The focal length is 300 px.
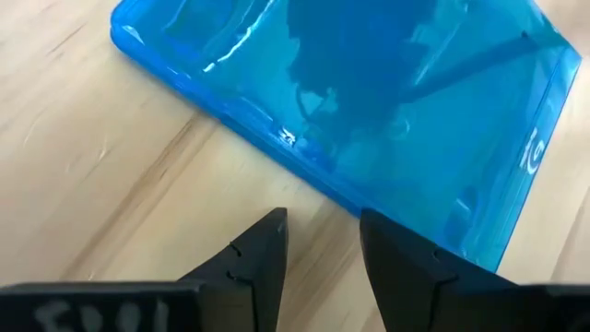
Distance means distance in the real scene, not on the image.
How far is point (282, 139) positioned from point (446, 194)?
0.08m

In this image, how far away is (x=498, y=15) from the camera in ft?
0.49

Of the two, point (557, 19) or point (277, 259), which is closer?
point (277, 259)

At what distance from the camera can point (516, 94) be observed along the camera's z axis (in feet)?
0.50

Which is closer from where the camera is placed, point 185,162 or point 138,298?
point 138,298

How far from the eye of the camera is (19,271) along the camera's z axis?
82mm

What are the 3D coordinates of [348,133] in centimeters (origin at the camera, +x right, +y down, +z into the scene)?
(2.0, -1.4, 11.5)

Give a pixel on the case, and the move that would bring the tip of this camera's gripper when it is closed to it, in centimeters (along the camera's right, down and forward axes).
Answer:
(369, 92), offset (1.9, -5.0, 1.1)

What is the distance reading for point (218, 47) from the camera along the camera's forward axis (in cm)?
10.0

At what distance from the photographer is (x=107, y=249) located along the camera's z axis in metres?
0.09

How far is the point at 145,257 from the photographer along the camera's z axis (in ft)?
0.31

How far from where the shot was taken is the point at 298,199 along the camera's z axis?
111 millimetres

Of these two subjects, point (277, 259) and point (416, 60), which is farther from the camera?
point (416, 60)

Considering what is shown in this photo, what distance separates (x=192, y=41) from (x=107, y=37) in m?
0.03

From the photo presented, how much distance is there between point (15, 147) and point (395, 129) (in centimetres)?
12.6

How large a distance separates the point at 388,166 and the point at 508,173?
0.240 ft

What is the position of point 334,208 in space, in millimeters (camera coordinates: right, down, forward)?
(14, 15, 115)

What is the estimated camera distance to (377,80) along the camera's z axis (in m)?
0.12
